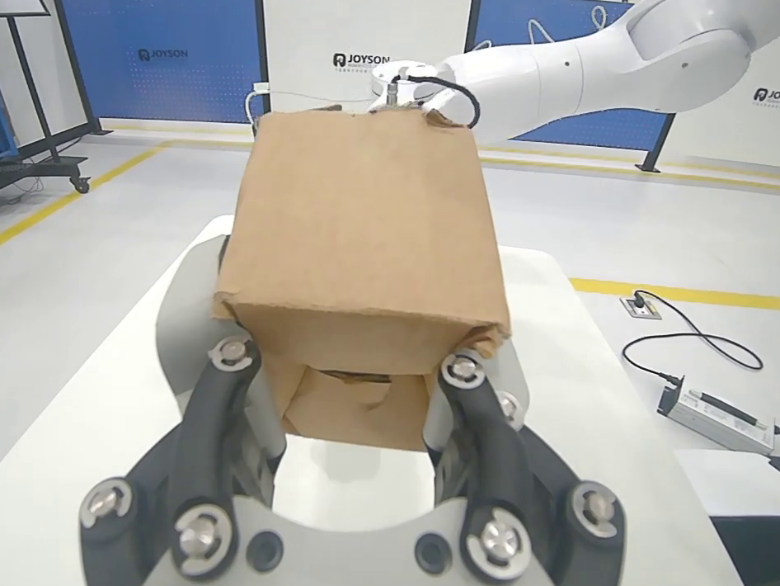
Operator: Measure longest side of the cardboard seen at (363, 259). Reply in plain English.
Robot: It comes to about 11 cm.
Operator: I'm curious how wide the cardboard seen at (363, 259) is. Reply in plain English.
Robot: Approximately 7 cm.
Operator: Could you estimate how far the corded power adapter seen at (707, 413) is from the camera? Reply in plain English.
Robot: It's roughly 102 cm from the lens.
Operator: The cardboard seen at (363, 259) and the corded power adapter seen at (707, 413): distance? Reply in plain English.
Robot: Looks like 139 cm.
